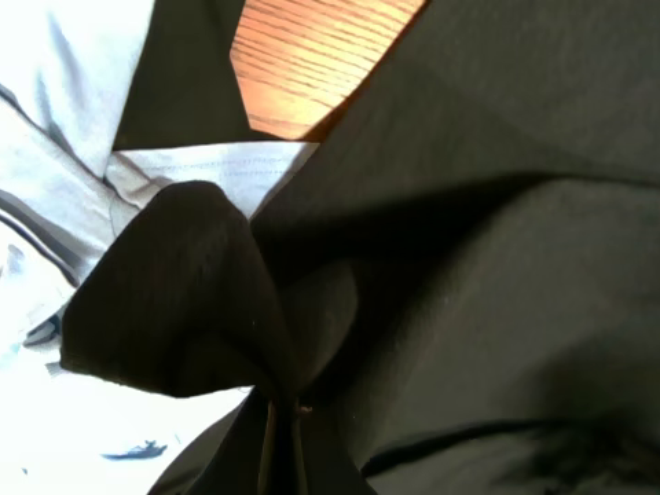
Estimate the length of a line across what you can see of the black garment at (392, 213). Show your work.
True size ≈ 24.3 cm
Edges: (392, 51), (392, 444)
Apparent size = 444 - 51 = 393 px
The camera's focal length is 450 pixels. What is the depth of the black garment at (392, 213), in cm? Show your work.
Distance from the camera = focal length × true size / apparent size = 450 × 24.3 / 393 = 27.8 cm
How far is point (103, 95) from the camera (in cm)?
20.6
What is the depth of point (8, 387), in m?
0.23
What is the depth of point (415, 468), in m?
0.30
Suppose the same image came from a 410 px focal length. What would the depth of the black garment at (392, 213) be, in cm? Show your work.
Distance from the camera = focal length × true size / apparent size = 410 × 24.3 / 393 = 25.4 cm
